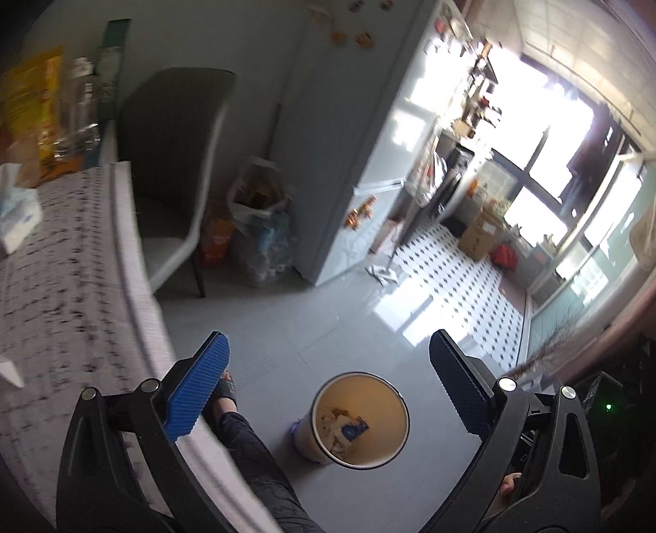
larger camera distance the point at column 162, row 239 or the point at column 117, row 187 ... The point at column 162, row 239.
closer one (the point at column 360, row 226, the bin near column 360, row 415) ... The bin near column 360, row 415.
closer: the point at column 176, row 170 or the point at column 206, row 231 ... The point at column 176, row 170.
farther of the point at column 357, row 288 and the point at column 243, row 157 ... The point at column 357, row 288.
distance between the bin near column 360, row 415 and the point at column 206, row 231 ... 97.4 centimetres.
